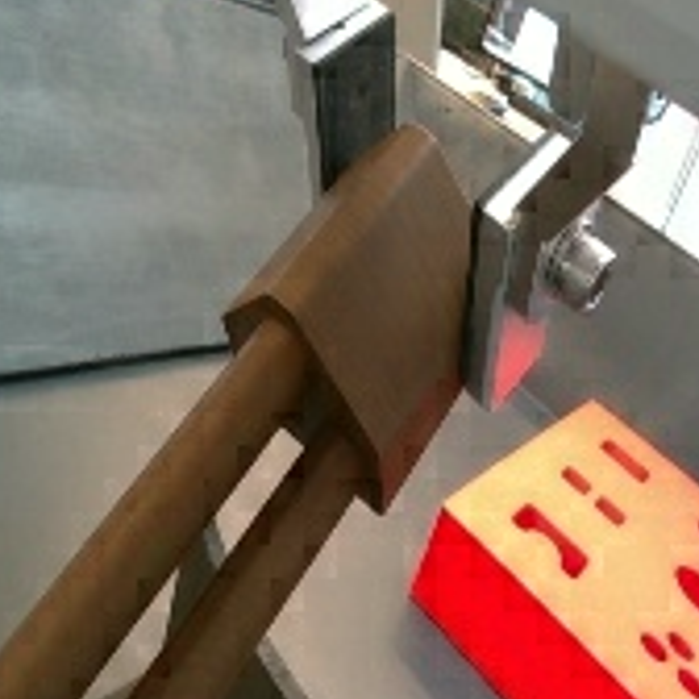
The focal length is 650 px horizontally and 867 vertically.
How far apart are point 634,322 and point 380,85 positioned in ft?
1.557

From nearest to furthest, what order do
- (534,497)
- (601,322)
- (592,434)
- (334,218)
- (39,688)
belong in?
(39,688) → (334,218) → (534,497) → (592,434) → (601,322)

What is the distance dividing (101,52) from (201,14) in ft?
0.303

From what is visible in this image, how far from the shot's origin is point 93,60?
1.409 ft

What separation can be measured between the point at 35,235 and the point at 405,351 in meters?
0.326

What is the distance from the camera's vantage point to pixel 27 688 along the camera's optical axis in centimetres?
8.7

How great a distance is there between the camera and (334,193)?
122 millimetres

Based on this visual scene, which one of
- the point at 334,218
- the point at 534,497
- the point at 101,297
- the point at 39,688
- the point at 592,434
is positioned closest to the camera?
the point at 39,688

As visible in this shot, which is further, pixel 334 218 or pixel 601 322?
pixel 601 322

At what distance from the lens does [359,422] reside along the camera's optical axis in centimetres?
11.3

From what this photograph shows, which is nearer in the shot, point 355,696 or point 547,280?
point 547,280

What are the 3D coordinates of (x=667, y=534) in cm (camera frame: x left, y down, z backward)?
(-20.0, 8.7, -39.0)

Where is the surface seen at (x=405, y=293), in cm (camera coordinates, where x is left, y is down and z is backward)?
(-1.0, -0.8, -11.9)

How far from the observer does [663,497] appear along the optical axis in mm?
427

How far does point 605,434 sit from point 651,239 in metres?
0.157

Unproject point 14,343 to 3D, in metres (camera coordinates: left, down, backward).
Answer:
(0.180, -0.002, -0.361)

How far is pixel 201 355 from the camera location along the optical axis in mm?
447

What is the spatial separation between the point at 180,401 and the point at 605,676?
0.265m

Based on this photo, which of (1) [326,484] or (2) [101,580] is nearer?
(2) [101,580]

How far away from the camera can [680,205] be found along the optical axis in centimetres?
181.7

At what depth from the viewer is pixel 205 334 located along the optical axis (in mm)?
447

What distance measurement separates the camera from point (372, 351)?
114 mm

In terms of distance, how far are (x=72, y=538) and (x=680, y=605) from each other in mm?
315
